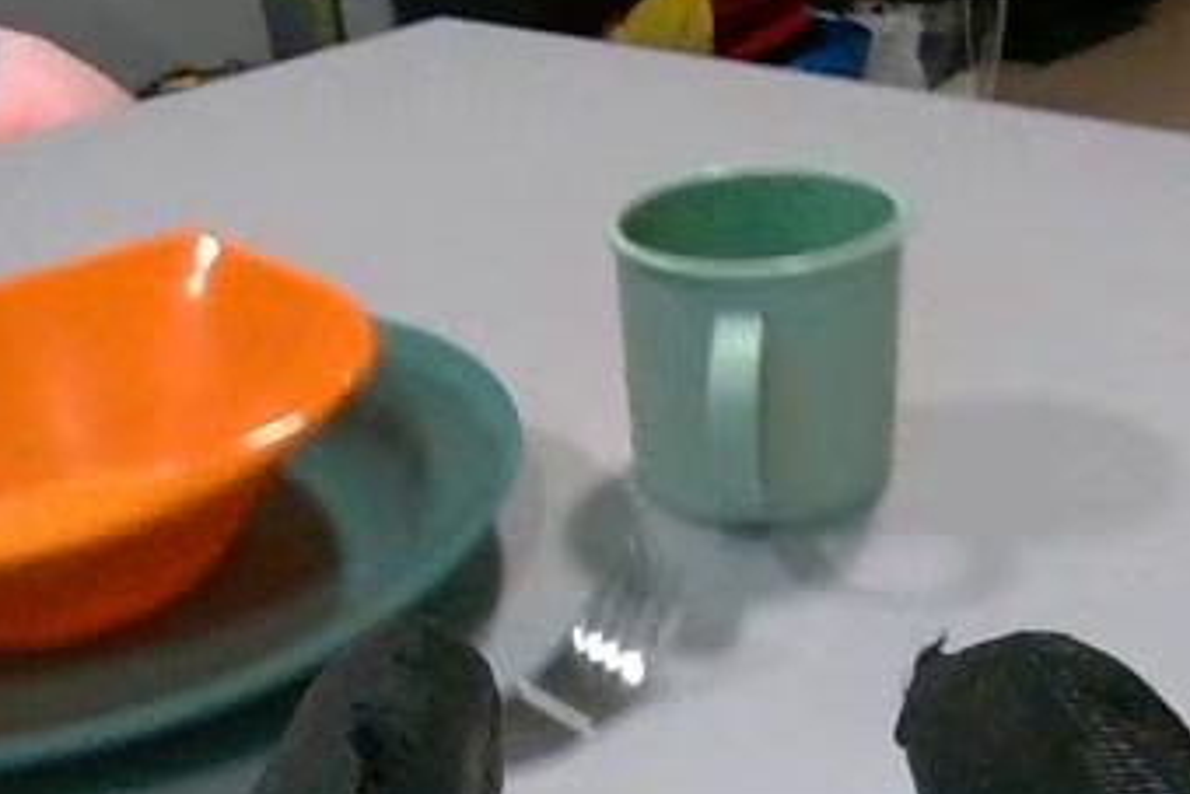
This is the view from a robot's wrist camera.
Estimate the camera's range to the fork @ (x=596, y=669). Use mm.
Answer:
342 mm
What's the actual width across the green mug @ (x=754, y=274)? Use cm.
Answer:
7 cm
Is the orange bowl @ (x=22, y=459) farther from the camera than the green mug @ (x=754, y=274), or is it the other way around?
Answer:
The orange bowl
